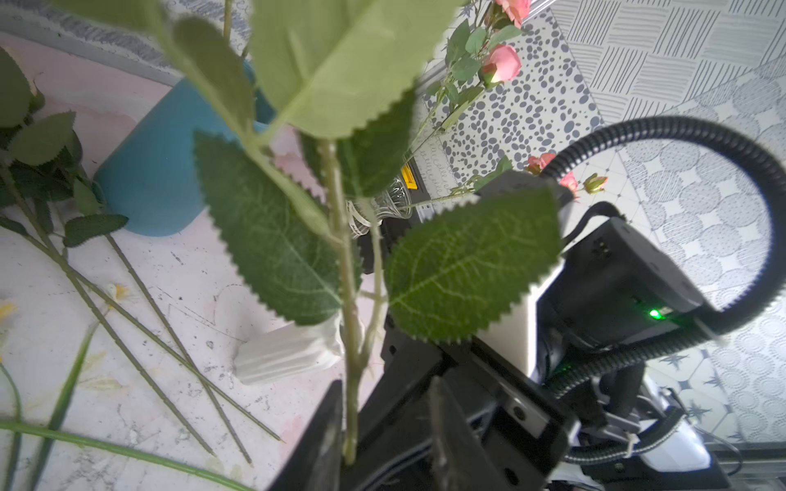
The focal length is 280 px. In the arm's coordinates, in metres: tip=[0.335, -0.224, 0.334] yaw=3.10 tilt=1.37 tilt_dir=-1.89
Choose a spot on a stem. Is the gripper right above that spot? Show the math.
Stem: pixel (351, 404)
Spot straight below the gripper: (83, 466)
Gap right in the image ≈ -0.003 m
Gap up in the image ≈ -0.001 m
Image right, in the arm's axes = (cos(yaw), sin(yaw)) = (cos(3.10), sin(3.10)) = (-0.999, 0.042)
Image up, in the arm's axes = (-sin(yaw), cos(yaw)) = (-0.042, -0.999)
Move = gap right · image right + gap up · image up = -0.003 · (-0.999, 0.042) + (-0.001) · (-0.042, -0.999) = (0.003, 0.001) m
Goal = tip + move = (0.335, -0.224) + (0.003, 0.001) = (0.338, -0.223) m
Distance to move = √(0.003² + 0.001²) = 0.003 m
Lined up (within 0.02 m)? 0.003 < 0.02, so yes
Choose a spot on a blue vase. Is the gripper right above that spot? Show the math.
Blue vase: pixel (162, 170)
Spot straight below the gripper: (83, 466)
Gap right in the image ≈ -0.091 m (measured in the arm's xy plane; from this camera angle, the point appears right of the landing spot)
Gap up in the image ≈ 0.190 m
Image right, in the arm's axes = (cos(yaw), sin(yaw)) = (cos(3.10), sin(3.10)) = (-0.999, 0.042)
Image up, in the arm's axes = (-sin(yaw), cos(yaw)) = (-0.042, -0.999)
Move = gap right · image right + gap up · image up = -0.091 · (-0.999, 0.042) + 0.190 · (-0.042, -0.999) = (0.083, -0.194) m
Goal = tip + move = (0.335, -0.224) + (0.083, -0.194) = (0.418, -0.418) m
Distance to move = √(0.083² + (-0.194)²) = 0.211 m
Lined up (within 0.02 m)? 0.211 ≥ 0.02, so no
